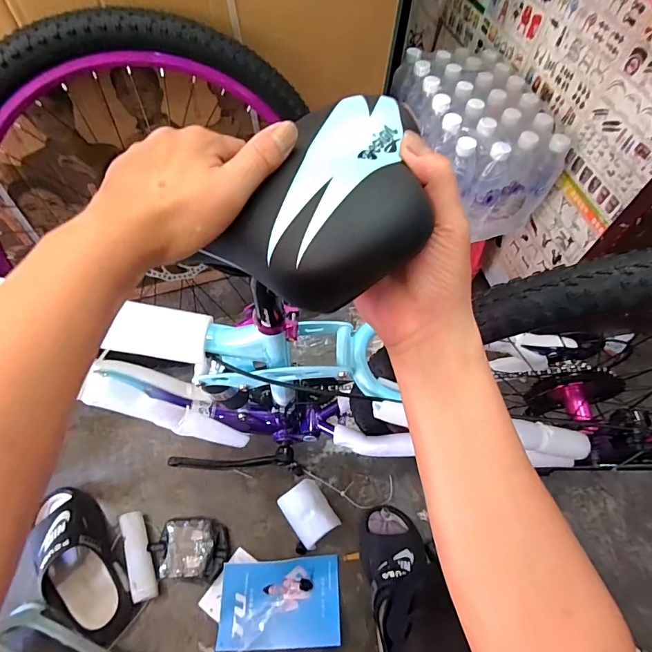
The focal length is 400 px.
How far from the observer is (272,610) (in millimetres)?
714

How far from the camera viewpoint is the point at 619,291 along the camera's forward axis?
335 millimetres

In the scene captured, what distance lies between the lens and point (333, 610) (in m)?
0.71

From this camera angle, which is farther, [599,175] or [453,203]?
[599,175]

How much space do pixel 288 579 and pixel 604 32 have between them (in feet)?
3.52

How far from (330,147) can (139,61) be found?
1.661 feet

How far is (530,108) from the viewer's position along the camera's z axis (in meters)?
0.78

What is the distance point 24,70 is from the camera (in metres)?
0.54

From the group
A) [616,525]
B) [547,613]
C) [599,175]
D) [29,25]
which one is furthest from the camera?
[616,525]

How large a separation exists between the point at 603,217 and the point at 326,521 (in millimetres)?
736

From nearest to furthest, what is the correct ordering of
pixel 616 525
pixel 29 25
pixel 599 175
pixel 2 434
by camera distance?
pixel 2 434 → pixel 29 25 → pixel 599 175 → pixel 616 525

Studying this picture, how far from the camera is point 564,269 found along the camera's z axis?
0.36 m

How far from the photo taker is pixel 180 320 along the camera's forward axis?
1.536 ft

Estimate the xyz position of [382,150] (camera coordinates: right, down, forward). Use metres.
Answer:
(0.035, -0.108, 0.248)

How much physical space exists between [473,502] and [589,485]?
80.5 centimetres

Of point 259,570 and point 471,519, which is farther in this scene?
point 259,570

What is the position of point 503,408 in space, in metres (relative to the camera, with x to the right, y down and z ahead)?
(0.117, 0.054, 0.267)

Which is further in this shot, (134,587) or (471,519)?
(134,587)

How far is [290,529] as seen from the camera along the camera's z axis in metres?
0.78

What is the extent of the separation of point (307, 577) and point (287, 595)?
0.04 metres

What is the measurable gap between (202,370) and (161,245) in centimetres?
28.1

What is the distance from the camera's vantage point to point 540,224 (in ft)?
2.84

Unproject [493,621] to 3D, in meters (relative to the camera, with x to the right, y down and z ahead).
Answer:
(0.101, 0.179, 0.245)
